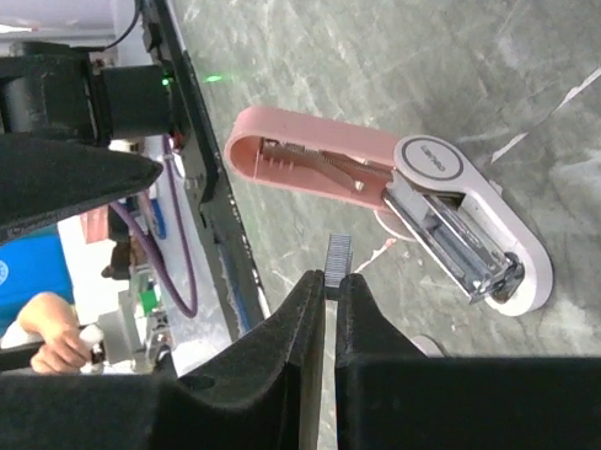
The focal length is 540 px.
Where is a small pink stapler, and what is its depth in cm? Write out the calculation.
Position in the image: (409, 176)
Endpoints: (249, 107), (552, 272)
Size in pixels = sqrt((552 - 249)**2 + (272 - 107)**2) = 345 px
Actual size ~ 10.7 cm
Distance = focal length * actual size / size in pixels = 540 * 10.7 / 345 = 16.7 cm
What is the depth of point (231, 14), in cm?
34.9
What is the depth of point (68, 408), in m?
0.032
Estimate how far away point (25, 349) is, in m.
0.999
